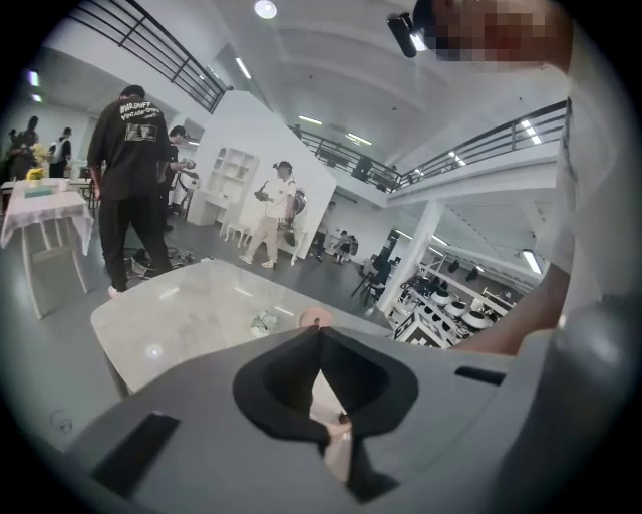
The distance between the lens and the surface at 405,280 is 268 centimetres.
The distance of the surface at 413,190 from the surface at 302,272 is about 314 centimetres.
The camera sees the surface at 413,190 at a depth of 302 centimetres.
From the viewpoint of this photo, the surface at 305,283 is 271 centimetres away.
Depth comparison of the surface at 389,224 and the surface at 268,304: the farther is the surface at 389,224.
The scene depth at the surface at 302,272 is 312 centimetres.
The distance from the surface at 405,280 to the surface at 389,224 is 319 centimetres.
